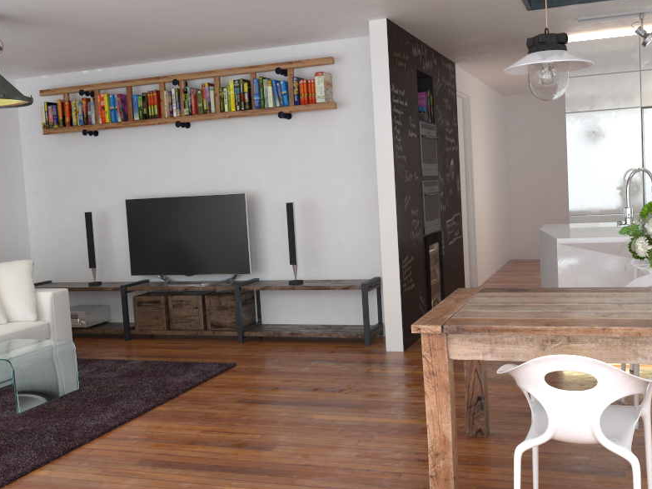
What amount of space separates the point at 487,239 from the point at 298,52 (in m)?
4.15

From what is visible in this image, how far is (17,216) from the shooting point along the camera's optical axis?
24.3 feet

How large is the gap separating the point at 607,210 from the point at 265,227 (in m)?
3.03

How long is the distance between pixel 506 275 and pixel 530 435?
7.16m

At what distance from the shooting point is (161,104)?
6.68m

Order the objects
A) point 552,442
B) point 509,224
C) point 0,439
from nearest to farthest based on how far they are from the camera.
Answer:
point 552,442
point 0,439
point 509,224

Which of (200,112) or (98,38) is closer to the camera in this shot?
(98,38)

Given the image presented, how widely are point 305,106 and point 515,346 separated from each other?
3.81m

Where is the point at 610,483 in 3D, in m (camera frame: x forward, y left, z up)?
(3.02, -1.18, -0.99)

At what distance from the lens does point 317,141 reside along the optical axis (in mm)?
6313

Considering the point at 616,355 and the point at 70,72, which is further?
the point at 70,72

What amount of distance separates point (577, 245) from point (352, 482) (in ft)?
7.73

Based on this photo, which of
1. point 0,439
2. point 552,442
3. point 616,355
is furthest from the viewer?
point 0,439

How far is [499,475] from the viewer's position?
126 inches

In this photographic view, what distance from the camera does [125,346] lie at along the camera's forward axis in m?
6.55

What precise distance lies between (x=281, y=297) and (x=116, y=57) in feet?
8.35

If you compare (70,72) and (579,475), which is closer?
(579,475)

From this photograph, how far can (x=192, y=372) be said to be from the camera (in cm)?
533

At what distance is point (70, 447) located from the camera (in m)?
3.91

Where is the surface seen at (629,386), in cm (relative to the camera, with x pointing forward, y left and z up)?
(238, -100, -46)

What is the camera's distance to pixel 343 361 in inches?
215

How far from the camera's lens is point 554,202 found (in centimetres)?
1097

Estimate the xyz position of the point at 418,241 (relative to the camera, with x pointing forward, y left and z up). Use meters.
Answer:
(6.11, -0.77, 0.03)
